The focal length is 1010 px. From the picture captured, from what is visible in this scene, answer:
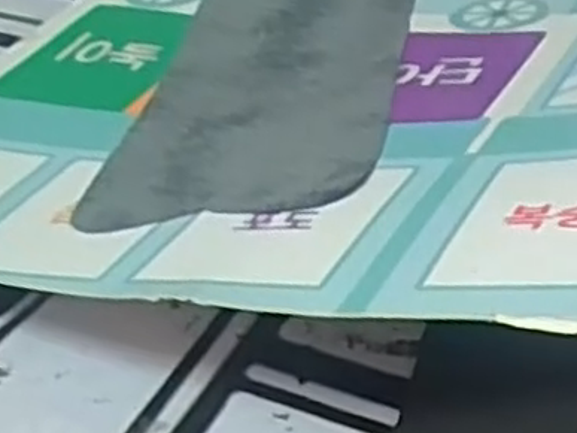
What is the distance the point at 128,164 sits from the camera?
0.357m

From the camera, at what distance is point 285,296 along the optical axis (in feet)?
0.814

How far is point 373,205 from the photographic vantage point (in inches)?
11.22

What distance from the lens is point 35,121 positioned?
0.402 meters

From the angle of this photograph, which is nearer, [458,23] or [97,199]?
[97,199]

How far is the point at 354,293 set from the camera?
0.242m

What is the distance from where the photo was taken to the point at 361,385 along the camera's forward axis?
0.296 meters

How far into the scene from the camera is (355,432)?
0.285m

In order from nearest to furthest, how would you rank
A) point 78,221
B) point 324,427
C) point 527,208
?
point 527,208 < point 324,427 < point 78,221

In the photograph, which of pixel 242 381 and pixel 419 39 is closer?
pixel 242 381

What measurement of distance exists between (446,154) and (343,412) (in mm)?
83

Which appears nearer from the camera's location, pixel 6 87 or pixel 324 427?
pixel 324 427

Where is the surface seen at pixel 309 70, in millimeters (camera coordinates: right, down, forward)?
(8, -58, 401)

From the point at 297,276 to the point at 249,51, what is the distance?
0.194m

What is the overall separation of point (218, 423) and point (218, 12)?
9.26 inches

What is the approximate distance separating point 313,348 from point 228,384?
0.028 m

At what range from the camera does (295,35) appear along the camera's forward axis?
0.438m

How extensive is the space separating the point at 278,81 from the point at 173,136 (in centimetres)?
5.2

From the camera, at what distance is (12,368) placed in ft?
1.052

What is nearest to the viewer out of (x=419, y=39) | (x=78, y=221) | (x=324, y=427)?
(x=324, y=427)

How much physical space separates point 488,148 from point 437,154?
1.6 centimetres

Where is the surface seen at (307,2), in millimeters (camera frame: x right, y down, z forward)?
(9, -99, 469)

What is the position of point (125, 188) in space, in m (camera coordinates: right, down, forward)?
(-0.054, -0.009, 0.340)
